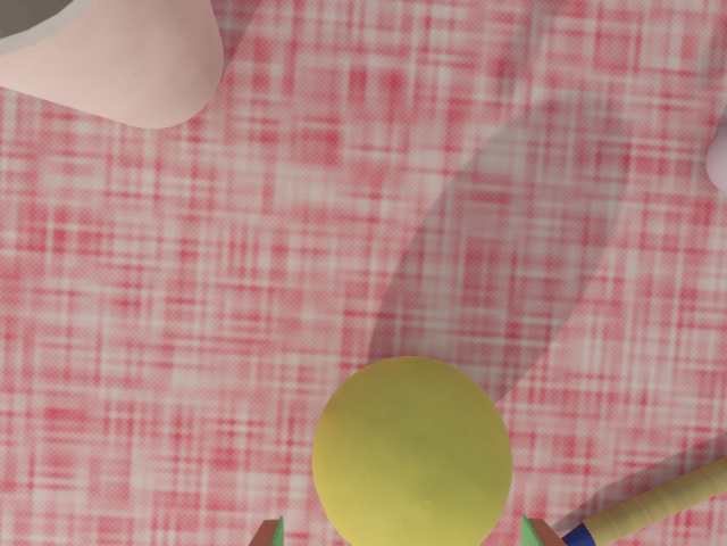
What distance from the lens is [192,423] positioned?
0.197 m

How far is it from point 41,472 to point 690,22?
0.318 m

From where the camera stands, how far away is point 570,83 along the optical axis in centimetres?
19.7

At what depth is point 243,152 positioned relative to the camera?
0.194 meters

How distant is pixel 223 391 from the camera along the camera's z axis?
0.197 meters

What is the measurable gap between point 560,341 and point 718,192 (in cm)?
8.9

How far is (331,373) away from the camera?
198 millimetres

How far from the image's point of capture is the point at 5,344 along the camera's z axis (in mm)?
194

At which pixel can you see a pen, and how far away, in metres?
(651, 506), 0.194 metres

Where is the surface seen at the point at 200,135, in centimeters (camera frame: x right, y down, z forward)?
(-6.4, -5.4, 19.3)

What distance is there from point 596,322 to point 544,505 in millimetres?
79

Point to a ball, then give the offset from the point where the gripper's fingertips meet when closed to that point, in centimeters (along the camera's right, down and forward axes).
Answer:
(411,456), offset (0.3, -1.6, 1.0)

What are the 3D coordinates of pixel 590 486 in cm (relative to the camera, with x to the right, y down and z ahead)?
(9.4, 8.9, 20.3)

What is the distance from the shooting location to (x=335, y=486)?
0.471ft

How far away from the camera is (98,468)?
0.197 m

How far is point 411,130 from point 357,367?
0.098m
